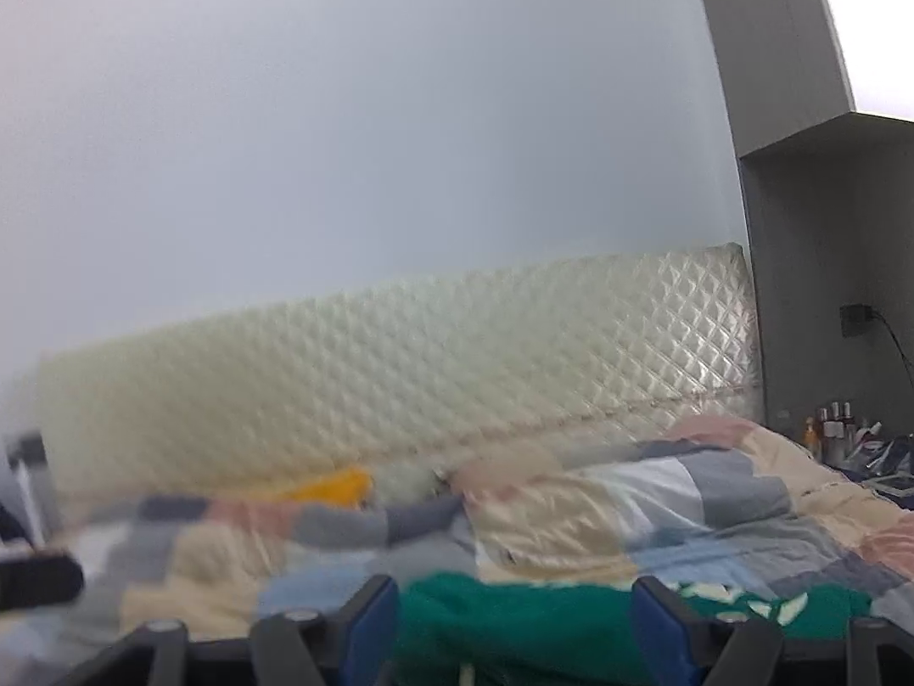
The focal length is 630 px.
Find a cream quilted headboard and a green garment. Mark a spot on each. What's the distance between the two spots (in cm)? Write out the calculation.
Cream quilted headboard: at (588, 347), depth ≈ 144.8 cm
Green garment: at (541, 649), depth ≈ 53.4 cm
Offset in the image plane ≈ 42.3 cm
Depth offset = 144.8 − 53.4 = 91.4 cm
Total distance = √(offset in the image plane² + depth offset²) = √(42.3² + 91.4²) = 100.7 cm
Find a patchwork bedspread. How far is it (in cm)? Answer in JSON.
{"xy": [720, 500], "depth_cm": 100.5}
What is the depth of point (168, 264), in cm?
135.2
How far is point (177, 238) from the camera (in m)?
1.349
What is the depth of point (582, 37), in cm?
143.5
